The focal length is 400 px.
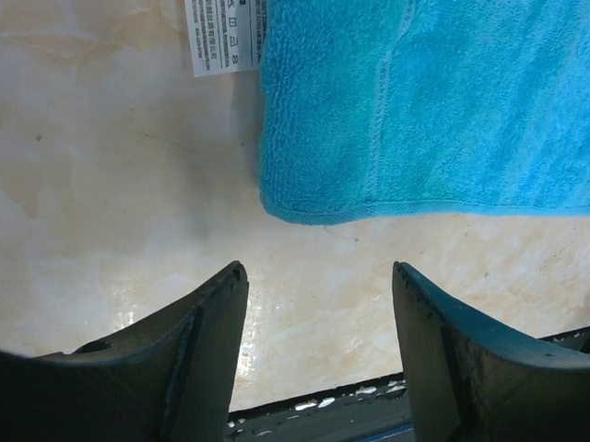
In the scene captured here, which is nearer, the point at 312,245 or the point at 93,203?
the point at 93,203

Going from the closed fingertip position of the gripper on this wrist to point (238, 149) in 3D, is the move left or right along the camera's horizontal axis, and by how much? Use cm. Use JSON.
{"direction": "left", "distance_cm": 3.0}

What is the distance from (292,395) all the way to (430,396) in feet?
0.55

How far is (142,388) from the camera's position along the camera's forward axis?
62 millimetres

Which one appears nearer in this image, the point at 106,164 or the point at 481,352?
the point at 481,352

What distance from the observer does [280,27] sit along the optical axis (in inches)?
5.02

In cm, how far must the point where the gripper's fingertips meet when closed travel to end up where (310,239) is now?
3.8

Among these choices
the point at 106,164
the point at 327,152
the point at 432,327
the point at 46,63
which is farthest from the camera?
the point at 327,152

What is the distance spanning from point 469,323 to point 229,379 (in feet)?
0.23

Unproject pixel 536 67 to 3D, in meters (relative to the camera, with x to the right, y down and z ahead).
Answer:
(0.111, -0.071, 0.175)

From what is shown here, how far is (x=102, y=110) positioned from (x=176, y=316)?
0.07m

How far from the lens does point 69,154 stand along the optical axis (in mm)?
129

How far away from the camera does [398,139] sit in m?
0.17

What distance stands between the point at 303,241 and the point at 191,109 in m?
0.08

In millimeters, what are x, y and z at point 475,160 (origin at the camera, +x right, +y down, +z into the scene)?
(89, -30, 192)

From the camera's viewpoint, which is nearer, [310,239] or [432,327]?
[432,327]

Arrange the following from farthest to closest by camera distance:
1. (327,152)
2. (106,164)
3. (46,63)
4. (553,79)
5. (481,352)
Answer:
(553,79) > (327,152) > (106,164) > (46,63) > (481,352)

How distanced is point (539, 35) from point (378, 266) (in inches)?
5.18

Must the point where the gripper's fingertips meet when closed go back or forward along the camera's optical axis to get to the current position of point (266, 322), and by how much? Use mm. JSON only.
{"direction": "forward", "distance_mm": 55}

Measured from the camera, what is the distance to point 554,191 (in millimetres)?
230

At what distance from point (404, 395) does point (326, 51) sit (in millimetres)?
263

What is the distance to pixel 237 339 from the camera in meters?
0.13

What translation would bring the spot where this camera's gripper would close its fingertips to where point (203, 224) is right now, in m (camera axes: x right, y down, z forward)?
(-0.045, -0.018, 0.012)

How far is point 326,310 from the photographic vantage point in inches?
8.53

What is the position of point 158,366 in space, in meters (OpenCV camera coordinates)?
(-0.023, 0.024, 0.068)

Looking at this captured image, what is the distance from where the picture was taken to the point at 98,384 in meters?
0.05

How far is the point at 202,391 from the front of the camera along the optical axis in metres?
0.09
